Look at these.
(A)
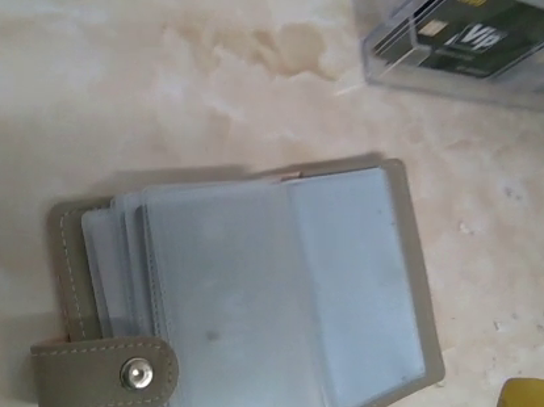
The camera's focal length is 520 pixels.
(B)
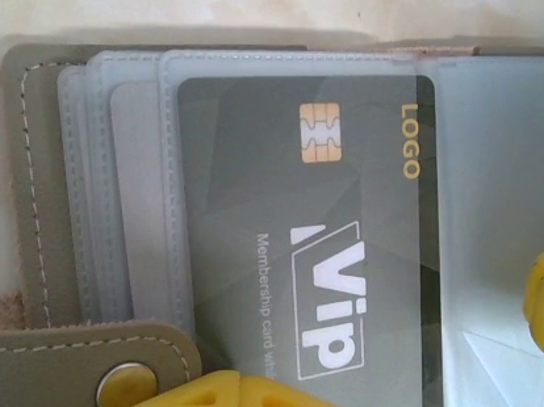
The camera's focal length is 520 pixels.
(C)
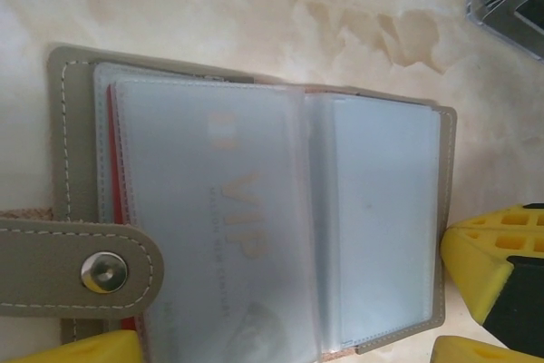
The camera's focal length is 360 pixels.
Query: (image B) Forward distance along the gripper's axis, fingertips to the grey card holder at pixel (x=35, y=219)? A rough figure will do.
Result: 1cm
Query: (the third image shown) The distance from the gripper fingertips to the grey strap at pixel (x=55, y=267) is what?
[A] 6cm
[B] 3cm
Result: A
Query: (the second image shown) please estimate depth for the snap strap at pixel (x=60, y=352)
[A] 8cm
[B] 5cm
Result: A
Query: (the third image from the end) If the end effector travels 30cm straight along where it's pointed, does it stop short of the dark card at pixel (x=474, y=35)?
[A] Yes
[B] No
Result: B
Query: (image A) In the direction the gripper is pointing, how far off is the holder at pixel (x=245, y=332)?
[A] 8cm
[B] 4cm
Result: A
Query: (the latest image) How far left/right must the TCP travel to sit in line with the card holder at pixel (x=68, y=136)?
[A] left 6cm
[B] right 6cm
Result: A
